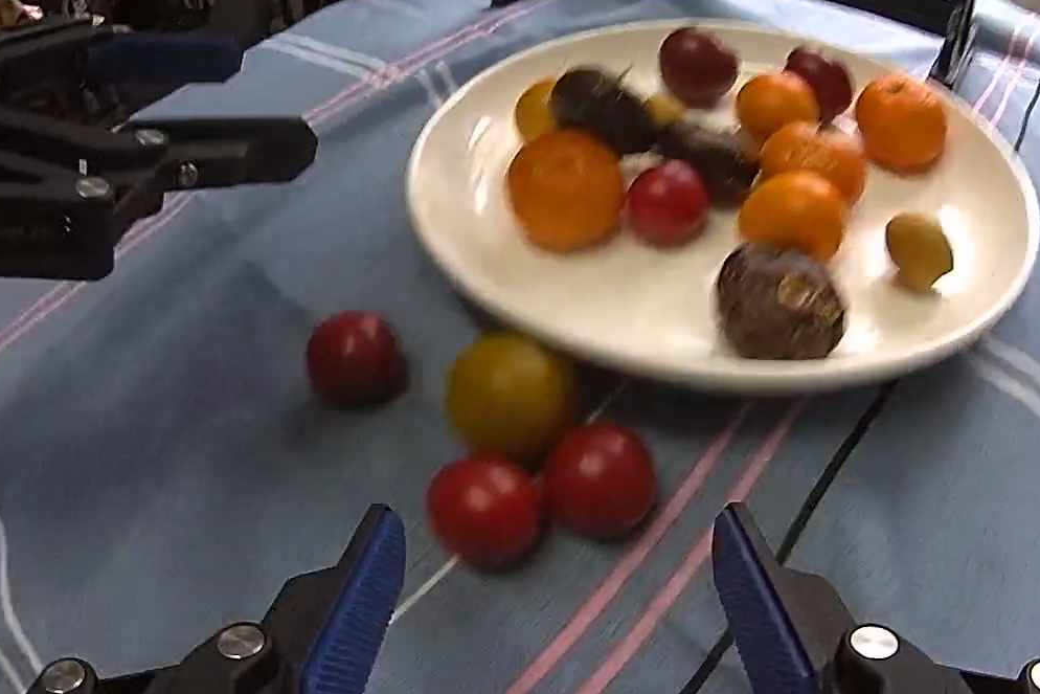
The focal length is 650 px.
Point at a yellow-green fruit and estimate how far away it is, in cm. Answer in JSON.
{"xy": [920, 247], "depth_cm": 19.5}
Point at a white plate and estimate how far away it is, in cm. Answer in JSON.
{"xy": [623, 304], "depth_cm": 22.0}
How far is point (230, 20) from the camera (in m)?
1.690
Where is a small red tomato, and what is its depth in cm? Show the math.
Location: (600, 473)
Opposite edges: (600, 423), (600, 539)
Apparent size = 539 - 423 = 116 px
True size ~ 3.0 cm
Depth = focal length * true size / apparent size = 650 * 3.0 / 116 = 16.8 cm
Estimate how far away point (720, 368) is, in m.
0.159
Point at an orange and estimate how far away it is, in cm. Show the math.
Location: (565, 185)
Opposite edges: (552, 132), (581, 248)
Apparent size = sqrt((581 - 552)**2 + (248 - 132)**2) = 120 px
True size ~ 4.4 cm
Depth = focal length * true size / apparent size = 650 * 4.4 / 120 = 23.8 cm
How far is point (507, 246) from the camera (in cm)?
24.4
